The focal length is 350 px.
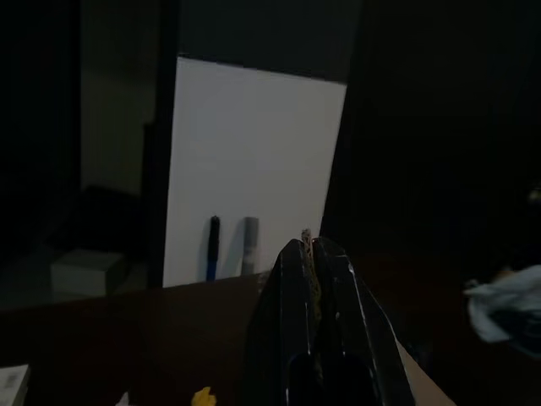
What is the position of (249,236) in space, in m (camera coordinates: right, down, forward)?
(-0.054, 0.082, 0.768)

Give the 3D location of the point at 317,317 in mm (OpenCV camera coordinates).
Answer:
(10, 26, 76)

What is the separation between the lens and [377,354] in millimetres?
65

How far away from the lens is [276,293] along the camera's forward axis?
0.078 metres

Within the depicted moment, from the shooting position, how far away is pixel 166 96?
25.82 inches

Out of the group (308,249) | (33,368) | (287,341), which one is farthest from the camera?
(33,368)

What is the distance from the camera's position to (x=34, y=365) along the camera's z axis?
34.7 centimetres

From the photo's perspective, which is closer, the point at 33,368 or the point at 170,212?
the point at 33,368

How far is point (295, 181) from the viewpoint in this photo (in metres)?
0.788

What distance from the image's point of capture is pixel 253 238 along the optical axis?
76.8cm

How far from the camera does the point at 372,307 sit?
7.5cm

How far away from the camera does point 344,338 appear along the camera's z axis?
0.217 feet

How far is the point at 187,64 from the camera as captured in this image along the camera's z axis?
2.109 feet

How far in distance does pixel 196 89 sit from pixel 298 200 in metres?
0.329

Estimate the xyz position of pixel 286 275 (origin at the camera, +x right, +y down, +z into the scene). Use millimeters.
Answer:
(3, 18, 83)

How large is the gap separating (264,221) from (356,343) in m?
0.725

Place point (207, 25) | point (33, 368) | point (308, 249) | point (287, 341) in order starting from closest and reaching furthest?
1. point (287, 341)
2. point (308, 249)
3. point (33, 368)
4. point (207, 25)

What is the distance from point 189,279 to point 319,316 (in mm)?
745

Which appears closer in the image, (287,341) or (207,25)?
(287,341)

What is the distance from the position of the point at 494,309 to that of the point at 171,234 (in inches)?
23.47

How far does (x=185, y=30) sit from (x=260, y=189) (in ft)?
1.139

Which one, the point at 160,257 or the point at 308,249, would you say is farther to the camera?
the point at 160,257
